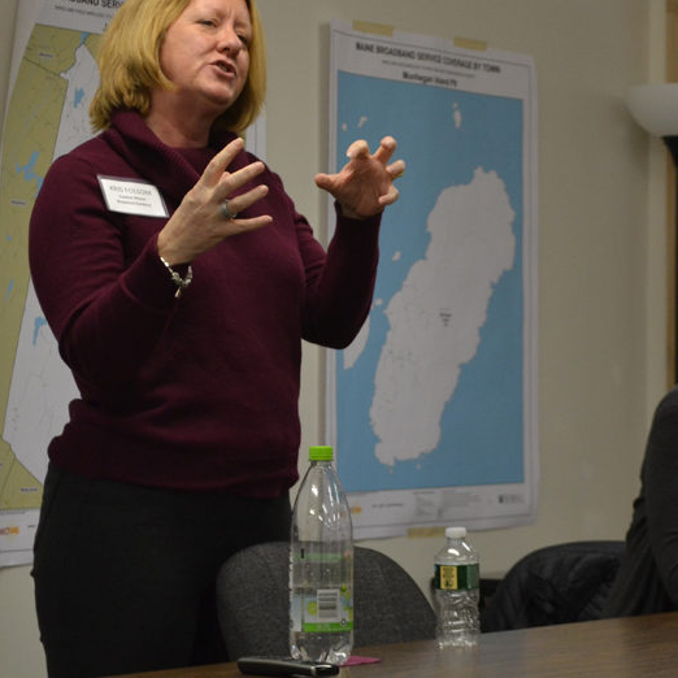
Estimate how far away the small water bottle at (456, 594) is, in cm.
334.4
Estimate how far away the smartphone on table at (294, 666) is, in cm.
272.3
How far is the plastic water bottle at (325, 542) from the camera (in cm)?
305.8
